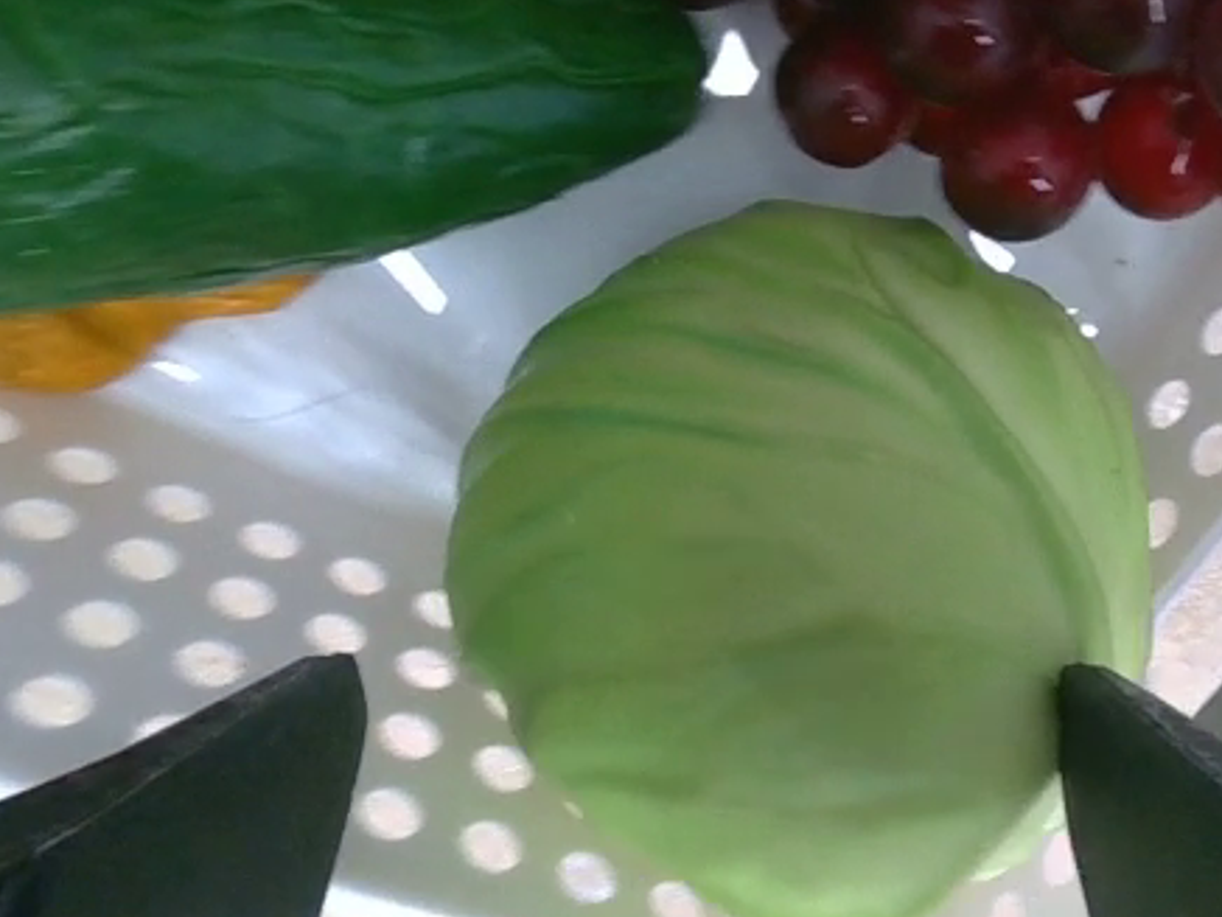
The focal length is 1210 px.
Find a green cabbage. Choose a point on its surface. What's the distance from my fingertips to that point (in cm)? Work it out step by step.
Where the fingertips would meet: pixel (706, 682), depth ≈ 14.8 cm
Green cabbage: pixel (797, 553), depth ≈ 12.9 cm
Forward = object depth - fingertip depth = 12.9 - 14.8 = -1.9 cm
Right of the fingertips ≈ 1.1 cm
Down from the fingertips ≈ -1.7 cm
Total distance = √(forward² + right² + down²) = √((-1.9)² + 1.1² + (-1.7)²) = 2.8 cm
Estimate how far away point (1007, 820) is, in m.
0.133
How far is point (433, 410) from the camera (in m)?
0.209
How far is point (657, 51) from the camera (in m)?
0.164
